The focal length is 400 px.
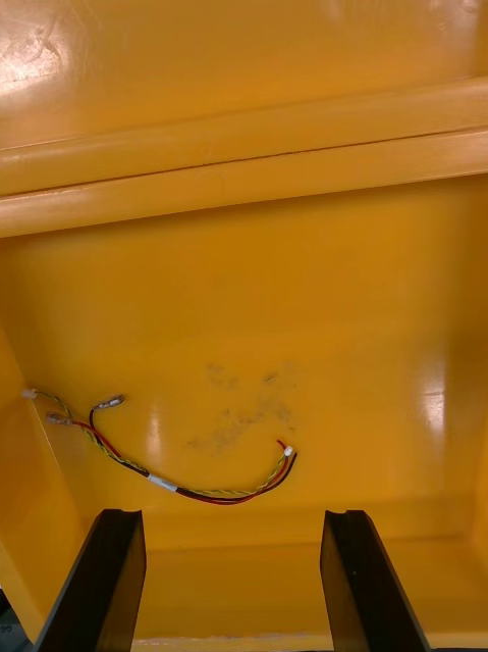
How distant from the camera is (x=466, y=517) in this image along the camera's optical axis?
0.987 feet

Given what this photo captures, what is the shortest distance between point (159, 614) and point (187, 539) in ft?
0.172

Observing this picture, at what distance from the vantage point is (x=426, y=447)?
10.79 inches

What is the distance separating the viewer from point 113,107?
0.194 meters

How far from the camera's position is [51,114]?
19.6cm

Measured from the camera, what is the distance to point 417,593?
0.277m

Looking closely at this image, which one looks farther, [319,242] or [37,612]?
[37,612]

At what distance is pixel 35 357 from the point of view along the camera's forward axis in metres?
0.252

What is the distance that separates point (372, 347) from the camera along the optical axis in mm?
244

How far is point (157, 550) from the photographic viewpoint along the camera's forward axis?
32.2 centimetres

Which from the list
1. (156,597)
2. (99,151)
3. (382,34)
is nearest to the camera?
(99,151)

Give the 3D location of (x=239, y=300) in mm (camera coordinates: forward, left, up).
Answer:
(233, 2, 15)

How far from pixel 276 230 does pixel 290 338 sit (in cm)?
6.5

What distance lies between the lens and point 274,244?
0.220m

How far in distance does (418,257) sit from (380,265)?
21mm

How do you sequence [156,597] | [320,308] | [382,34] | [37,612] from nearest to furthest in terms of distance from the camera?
1. [382,34]
2. [320,308]
3. [37,612]
4. [156,597]

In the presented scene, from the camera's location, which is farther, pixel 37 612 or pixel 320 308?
pixel 37 612

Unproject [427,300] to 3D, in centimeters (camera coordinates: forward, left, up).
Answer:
(23.2, -10.5, 1.5)

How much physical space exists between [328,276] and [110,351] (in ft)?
0.457

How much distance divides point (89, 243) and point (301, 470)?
0.204m

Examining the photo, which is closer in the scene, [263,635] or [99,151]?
[99,151]

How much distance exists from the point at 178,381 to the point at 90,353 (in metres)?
0.058

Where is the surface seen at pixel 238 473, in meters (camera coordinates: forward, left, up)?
(0.286, 0.004, -0.105)
